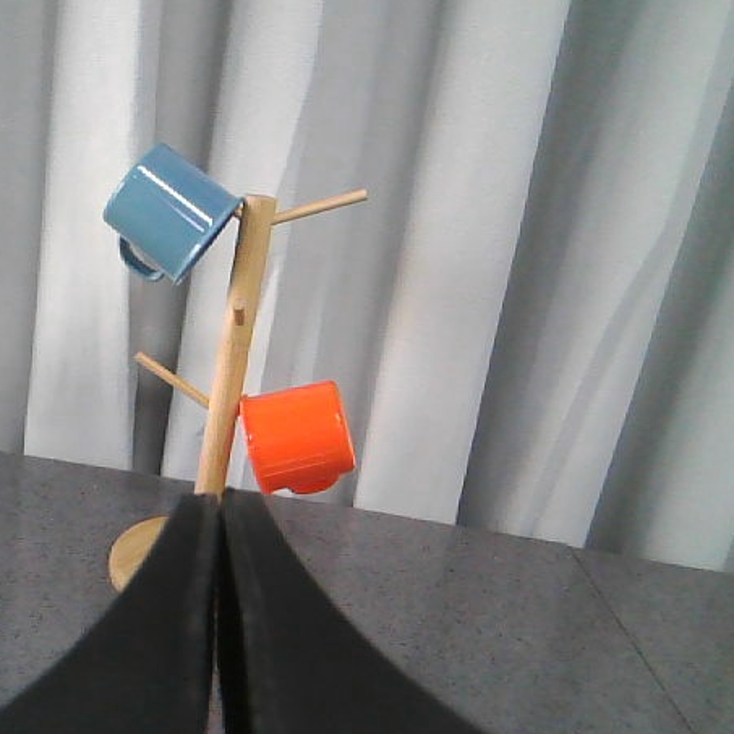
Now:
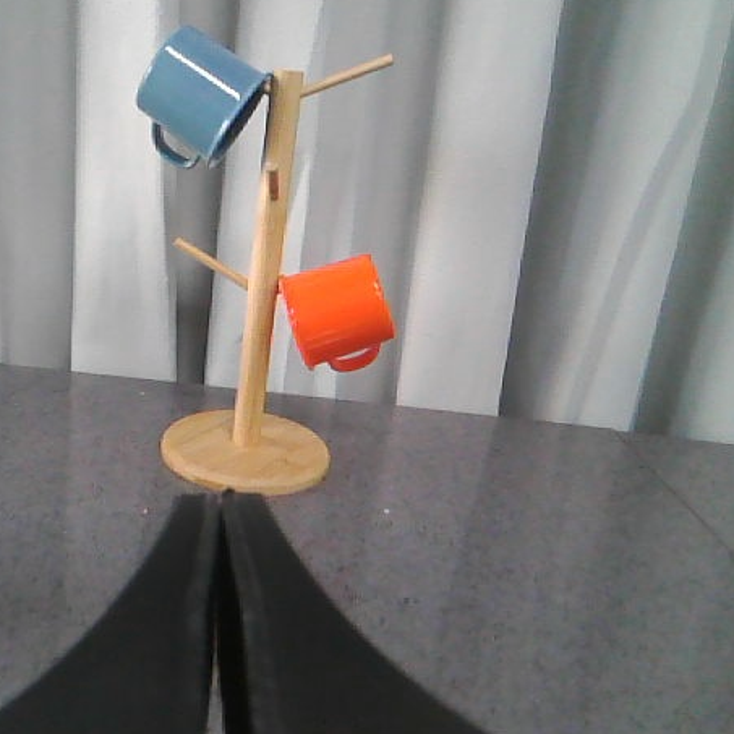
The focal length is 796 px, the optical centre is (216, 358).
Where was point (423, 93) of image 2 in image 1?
[397, 202]
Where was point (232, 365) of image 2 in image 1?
[191, 459]
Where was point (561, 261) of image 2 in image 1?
[526, 378]
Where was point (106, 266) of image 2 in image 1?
[65, 352]
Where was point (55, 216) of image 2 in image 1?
[16, 296]
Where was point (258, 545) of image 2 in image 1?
on the gripper
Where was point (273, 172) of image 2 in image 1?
[238, 309]
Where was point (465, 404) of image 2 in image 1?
[424, 511]
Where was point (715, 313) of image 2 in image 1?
[675, 437]
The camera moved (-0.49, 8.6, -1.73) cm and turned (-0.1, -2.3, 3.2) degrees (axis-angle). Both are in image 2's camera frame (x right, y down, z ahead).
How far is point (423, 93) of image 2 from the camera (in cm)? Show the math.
Same point in image 1: (397, 202)
Lens distortion: small
Without the rotation = (397, 202) rotated by (0.1, 2.3, -3.2) degrees = (422, 188)
Disparity in y = 188 − 93 = 95 px
Pixels from centre = 188 − 358 = -170 px
Depth = (focal length × move down − pixels from centre × move ahead) ÷ disparity = (796 × 8.6 − (-170) × (-1.73)) ÷ 95 = (6845.6 − 294.1) ÷ 95 = 6551.5 ÷ 95 = 69.0 cm
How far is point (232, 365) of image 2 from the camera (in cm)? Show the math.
Same point in image 1: (191, 459)
Lens distortion: small
Without the rotation = (191, 459) rotated by (0.1, 2.3, -3.2) degrees = (229, 458)
Disparity in y = 458 − 365 = 93 px
Pixels from centre = 458 − 358 = 100 px
Depth = (focal length × move down − pixels from centre × move ahead) ÷ disparity = (796 × 8.6 − 100 × (-1.73)) ÷ 93 = (6845.6 − (-173)) ÷ 93 = 7018.6 ÷ 93 = 75.5 cm
